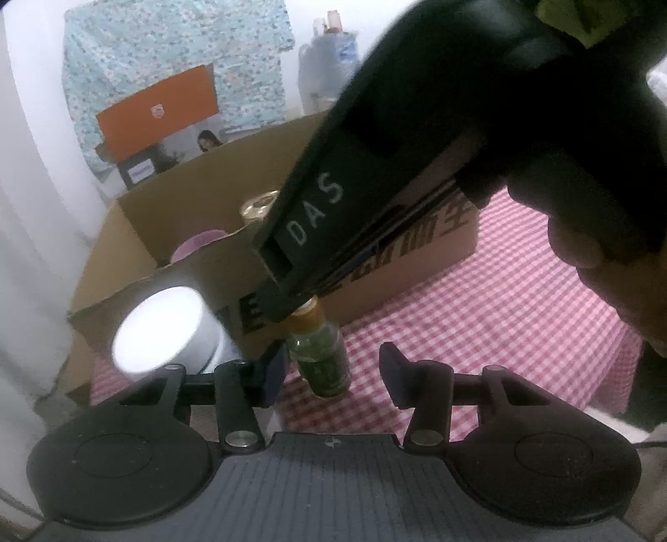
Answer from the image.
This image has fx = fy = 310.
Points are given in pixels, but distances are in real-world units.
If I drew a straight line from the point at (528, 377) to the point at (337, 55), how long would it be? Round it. 171 cm
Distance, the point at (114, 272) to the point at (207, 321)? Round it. 16 cm
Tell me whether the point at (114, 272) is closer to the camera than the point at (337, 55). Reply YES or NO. YES
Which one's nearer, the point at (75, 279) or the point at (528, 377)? the point at (528, 377)
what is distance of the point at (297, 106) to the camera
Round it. 162 cm
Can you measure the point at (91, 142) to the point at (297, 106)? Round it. 119 cm
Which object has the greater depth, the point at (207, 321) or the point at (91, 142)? the point at (91, 142)
